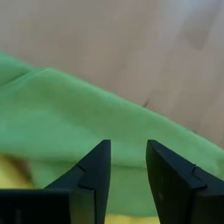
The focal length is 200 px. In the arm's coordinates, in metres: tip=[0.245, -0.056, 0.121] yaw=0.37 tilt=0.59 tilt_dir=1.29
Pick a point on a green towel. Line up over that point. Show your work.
Green towel: pixel (64, 124)
Where the gripper would land: (81, 143)
Offset right in the picture ≈ -0.017 m
Offset up in the picture ≈ 0.018 m
Picture right, in the arm's axes = (cos(yaw), sin(yaw)) = (cos(0.37), sin(0.37)) = (0.932, 0.362)
Picture up, in the arm's axes = (-sin(yaw), cos(yaw)) = (-0.362, 0.932)
Move = offset right × picture right + offset up × picture up = -0.017 × (0.932, 0.362) + 0.018 × (-0.362, 0.932) = (-0.022, 0.011) m
New position = tip + move = (0.245, -0.056) + (-0.022, 0.011) = (0.223, -0.045) m
Distance to move = √((-0.022)² + 0.011²) = 0.025 m
Lined up before the move (within 0.02 m)? 0.025 ≥ 0.02, so no
